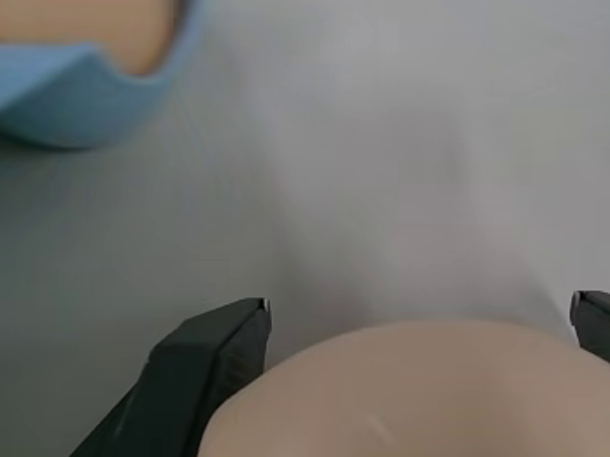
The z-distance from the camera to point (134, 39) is 11.2 cm.
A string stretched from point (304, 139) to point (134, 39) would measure 3.9 cm.
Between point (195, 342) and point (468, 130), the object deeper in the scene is point (468, 130).
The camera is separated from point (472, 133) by 14.2 cm.
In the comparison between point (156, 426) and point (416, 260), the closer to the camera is point (156, 426).
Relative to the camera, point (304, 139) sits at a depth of 13.9 cm.
